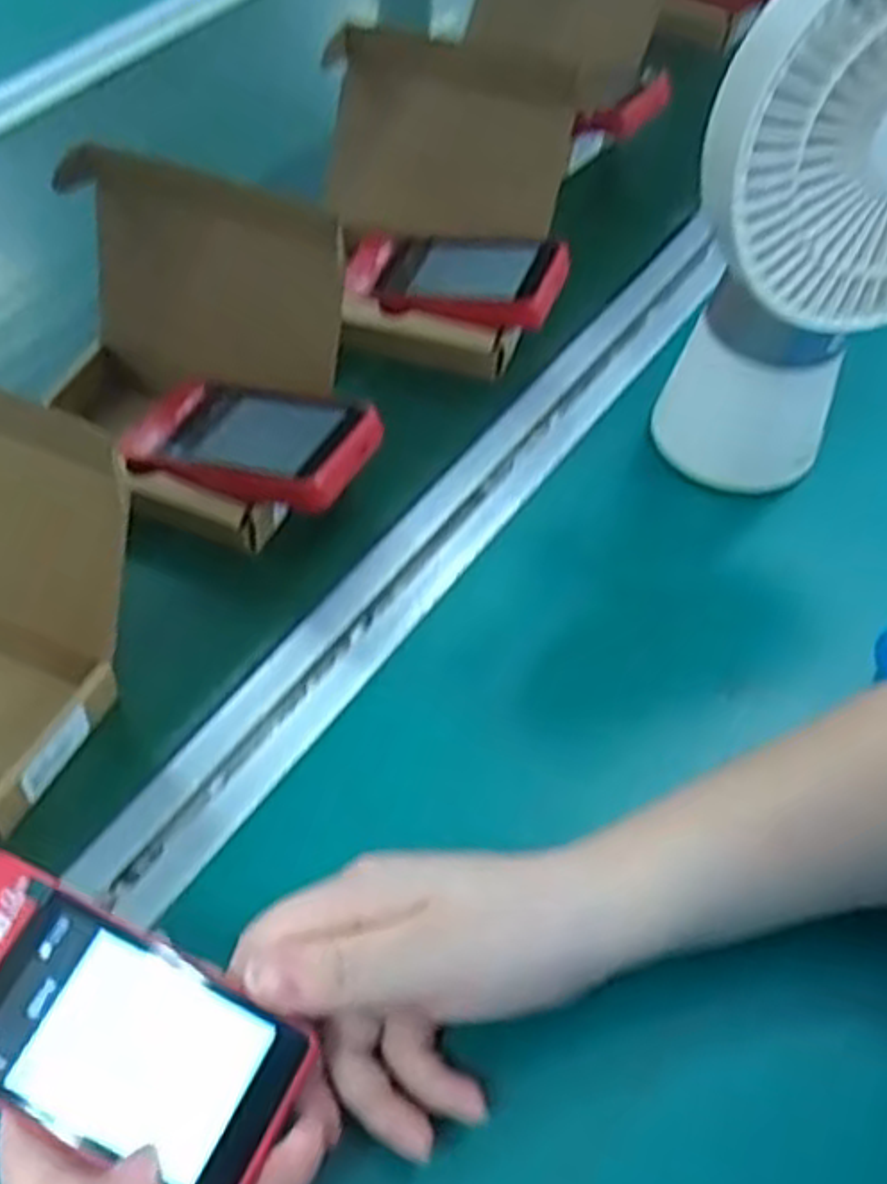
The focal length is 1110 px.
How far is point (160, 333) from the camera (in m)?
0.47
